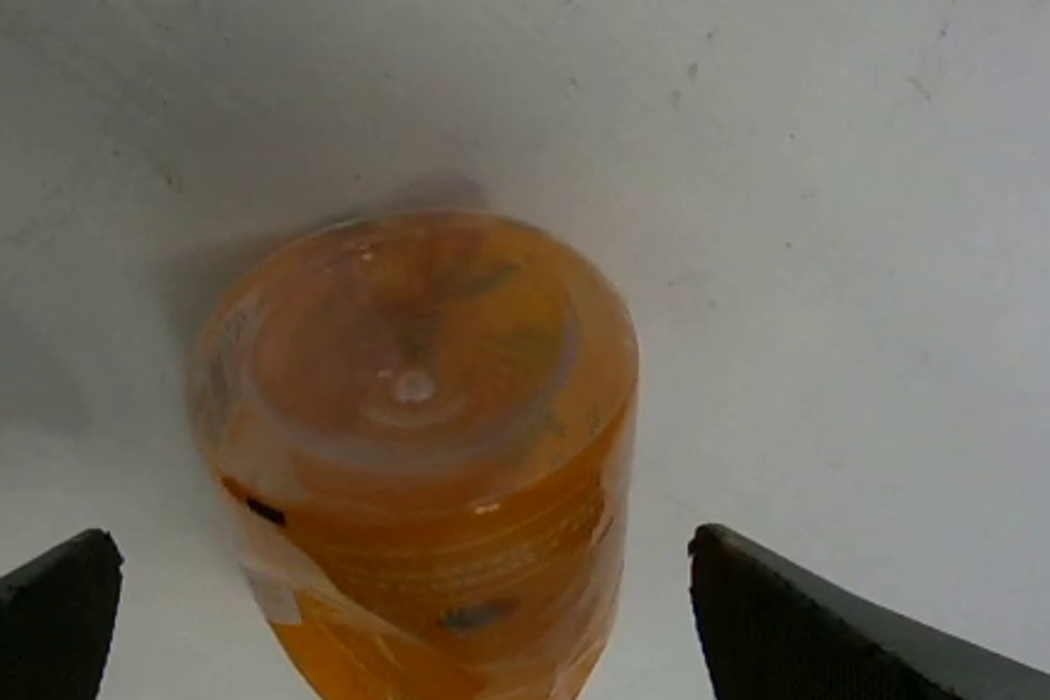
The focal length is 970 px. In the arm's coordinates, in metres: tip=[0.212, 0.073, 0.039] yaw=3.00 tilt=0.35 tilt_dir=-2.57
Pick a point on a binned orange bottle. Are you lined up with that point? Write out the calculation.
Binned orange bottle: pixel (412, 387)
Going straight down, the gripper lands at: (404, 520)
Gap right in the picture: about 0.000 m
Gap up in the picture: about 0.029 m
Picture right, in the arm's axes = (cos(yaw), sin(yaw)) = (cos(3.00), sin(3.00)) = (-0.990, 0.141)
Picture up, in the arm's axes = (-sin(yaw), cos(yaw)) = (-0.141, -0.990)
Move = gap right * picture right + gap up * picture up = 0.000 * (-0.990, 0.141) + 0.029 * (-0.141, -0.990) = (-0.004, -0.029) m
New position = tip + move = (0.212, 0.073) + (-0.004, -0.029) = (0.208, 0.044) m
Length of the move = sqrt((-0.004)^2 + (-0.029)^2) = 0.029 m
Lined up (within 0.02 m)? 0.029 >= 0.02, so no
